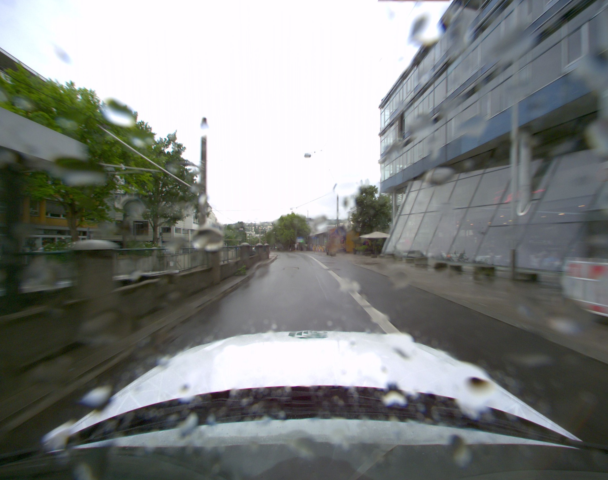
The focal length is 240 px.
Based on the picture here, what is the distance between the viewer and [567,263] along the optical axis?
459cm

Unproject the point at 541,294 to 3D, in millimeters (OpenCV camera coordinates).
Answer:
(6366, 1453, 6325)

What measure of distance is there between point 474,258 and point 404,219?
28.4ft

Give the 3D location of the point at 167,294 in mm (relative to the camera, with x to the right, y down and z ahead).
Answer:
(-3026, 1196, 5308)

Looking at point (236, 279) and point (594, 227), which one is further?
point (236, 279)

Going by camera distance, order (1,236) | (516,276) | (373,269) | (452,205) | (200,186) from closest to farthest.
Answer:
(1,236) < (200,186) < (516,276) < (373,269) < (452,205)

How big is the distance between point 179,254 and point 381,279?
23.3ft

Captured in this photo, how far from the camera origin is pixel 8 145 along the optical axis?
266cm

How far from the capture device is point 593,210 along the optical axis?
14.0ft

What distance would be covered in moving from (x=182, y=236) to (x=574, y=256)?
62.4 metres

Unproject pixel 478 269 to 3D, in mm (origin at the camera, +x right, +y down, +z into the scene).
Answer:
(7848, 1299, 10652)

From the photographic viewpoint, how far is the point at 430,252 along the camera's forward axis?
2228 centimetres

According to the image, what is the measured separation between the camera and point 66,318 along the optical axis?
3083 mm

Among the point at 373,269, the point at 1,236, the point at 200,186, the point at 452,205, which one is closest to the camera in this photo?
the point at 1,236

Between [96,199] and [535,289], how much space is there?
3869cm

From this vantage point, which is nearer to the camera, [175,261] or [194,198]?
[175,261]

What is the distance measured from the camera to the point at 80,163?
3498 mm

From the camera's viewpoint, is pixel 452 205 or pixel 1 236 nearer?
pixel 1 236

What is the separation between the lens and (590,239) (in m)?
4.31

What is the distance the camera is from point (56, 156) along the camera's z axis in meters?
3.19

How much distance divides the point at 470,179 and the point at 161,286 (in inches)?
765

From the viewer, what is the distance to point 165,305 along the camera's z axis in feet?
17.1

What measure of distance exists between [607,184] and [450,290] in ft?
12.5
